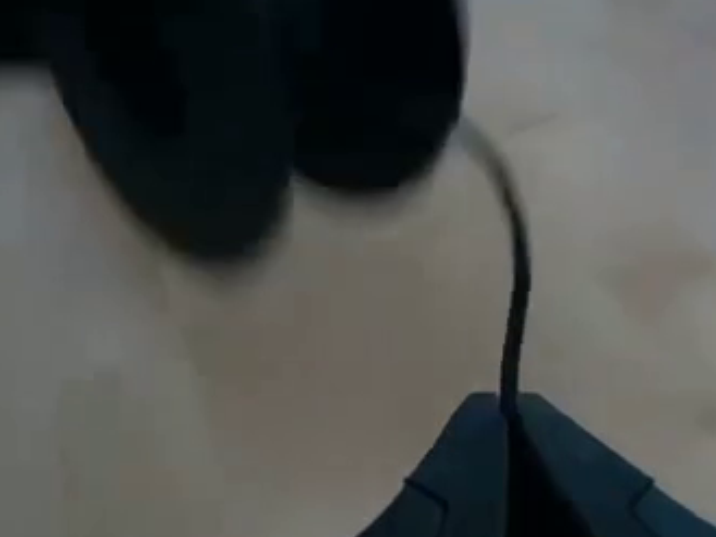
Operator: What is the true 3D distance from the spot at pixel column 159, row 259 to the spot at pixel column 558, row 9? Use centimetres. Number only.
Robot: 21.7
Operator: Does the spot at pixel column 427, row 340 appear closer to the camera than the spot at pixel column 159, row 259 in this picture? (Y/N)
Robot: Y
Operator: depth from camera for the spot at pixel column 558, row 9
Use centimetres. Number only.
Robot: 33.6
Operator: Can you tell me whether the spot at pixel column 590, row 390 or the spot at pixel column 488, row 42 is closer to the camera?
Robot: spot at pixel column 590, row 390
